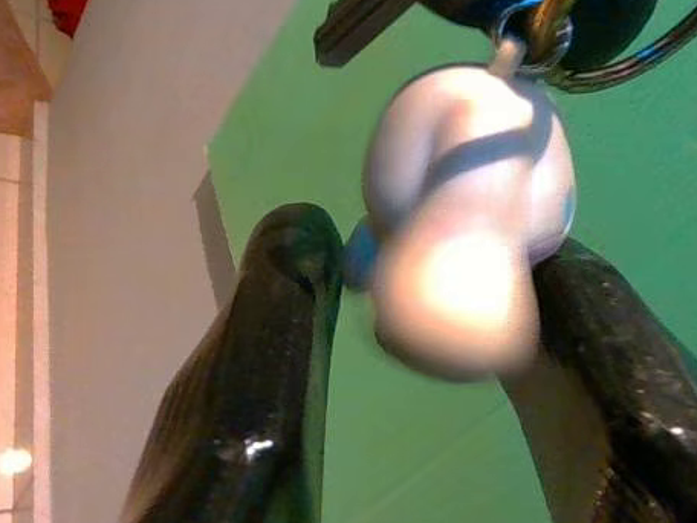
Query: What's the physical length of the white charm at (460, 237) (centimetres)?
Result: Roughly 3.6 cm.
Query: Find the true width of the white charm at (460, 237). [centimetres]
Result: Around 2.5 cm, I'd say.
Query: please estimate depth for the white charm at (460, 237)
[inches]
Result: Its depth is about 2.7 in.
